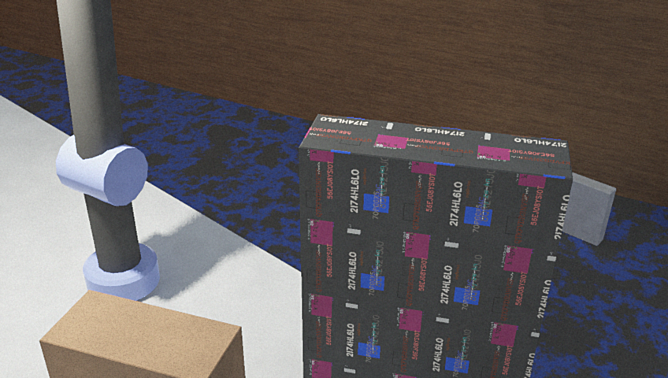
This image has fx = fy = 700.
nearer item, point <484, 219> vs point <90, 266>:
point <484, 219>
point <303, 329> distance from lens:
566 mm
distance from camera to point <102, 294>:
694 mm
